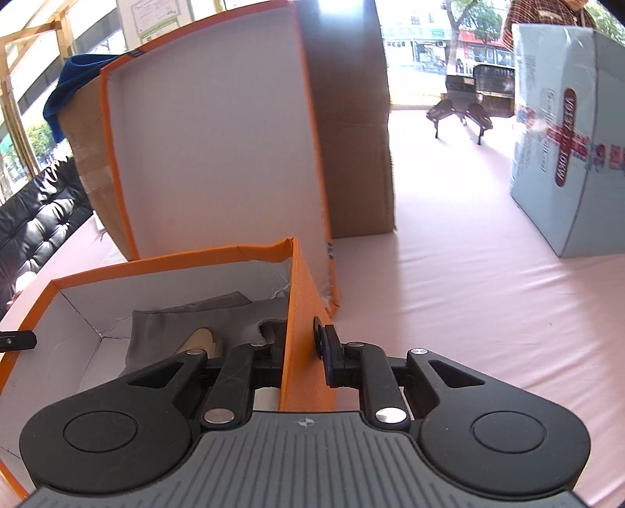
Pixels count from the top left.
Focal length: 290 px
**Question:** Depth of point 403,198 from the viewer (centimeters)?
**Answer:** Roughly 44.8 cm

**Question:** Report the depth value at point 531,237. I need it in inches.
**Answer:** Roughly 12.7 in

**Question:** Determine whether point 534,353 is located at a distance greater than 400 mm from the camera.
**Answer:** No

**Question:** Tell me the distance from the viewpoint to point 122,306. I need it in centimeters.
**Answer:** Roughly 24.1 cm

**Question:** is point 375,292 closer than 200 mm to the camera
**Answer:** No

